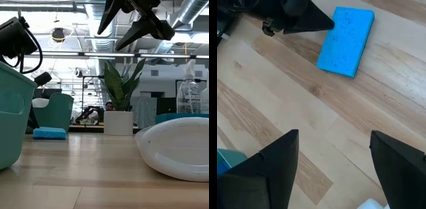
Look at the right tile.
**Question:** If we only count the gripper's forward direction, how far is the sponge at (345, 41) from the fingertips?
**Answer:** Roughly 0.219 metres

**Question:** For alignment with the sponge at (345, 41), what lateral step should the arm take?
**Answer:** 0.033 metres to the right

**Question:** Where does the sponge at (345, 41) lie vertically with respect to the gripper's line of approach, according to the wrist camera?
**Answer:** 0.046 metres up

